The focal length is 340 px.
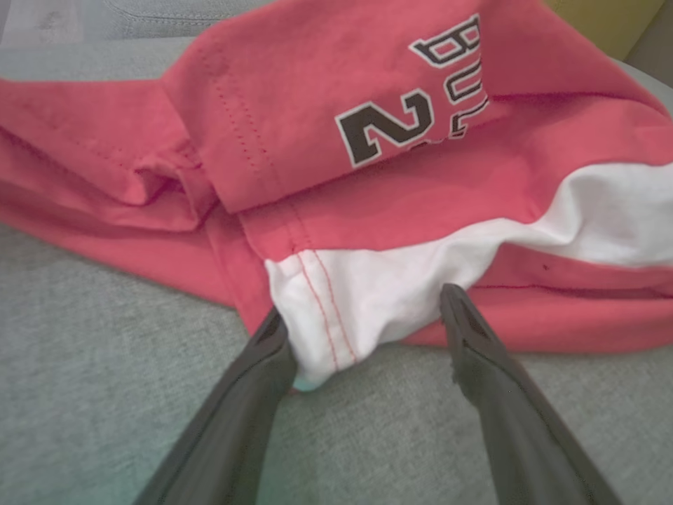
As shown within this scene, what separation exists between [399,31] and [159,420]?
0.13 m

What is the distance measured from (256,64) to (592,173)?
0.11 meters

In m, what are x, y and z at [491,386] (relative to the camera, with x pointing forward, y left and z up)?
(0.069, -0.033, -0.029)

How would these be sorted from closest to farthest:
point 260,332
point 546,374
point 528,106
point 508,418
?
point 508,418 < point 260,332 < point 546,374 < point 528,106

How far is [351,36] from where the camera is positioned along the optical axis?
110mm

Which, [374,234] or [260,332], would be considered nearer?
[260,332]

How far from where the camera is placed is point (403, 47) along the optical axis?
0.11 metres

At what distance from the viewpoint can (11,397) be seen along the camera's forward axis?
8.6 cm

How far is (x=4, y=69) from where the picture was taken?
0.19m

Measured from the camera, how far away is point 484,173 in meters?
0.13

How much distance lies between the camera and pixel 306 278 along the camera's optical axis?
10.1 centimetres

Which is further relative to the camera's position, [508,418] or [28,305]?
[28,305]

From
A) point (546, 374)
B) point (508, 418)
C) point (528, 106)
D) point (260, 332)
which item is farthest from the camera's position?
point (528, 106)

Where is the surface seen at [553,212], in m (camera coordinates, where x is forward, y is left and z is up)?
(0.108, -0.073, 0.013)

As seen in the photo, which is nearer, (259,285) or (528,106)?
(259,285)

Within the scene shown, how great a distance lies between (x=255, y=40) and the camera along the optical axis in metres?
0.11

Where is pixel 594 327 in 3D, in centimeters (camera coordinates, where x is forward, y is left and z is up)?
(10.7, -8.8, -2.6)

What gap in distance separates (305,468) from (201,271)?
66 mm

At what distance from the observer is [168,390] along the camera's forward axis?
9.0 centimetres

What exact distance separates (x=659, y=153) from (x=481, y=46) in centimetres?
7.2

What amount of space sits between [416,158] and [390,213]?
1.06 inches

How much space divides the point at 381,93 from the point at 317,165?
0.03 metres

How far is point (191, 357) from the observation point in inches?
3.81
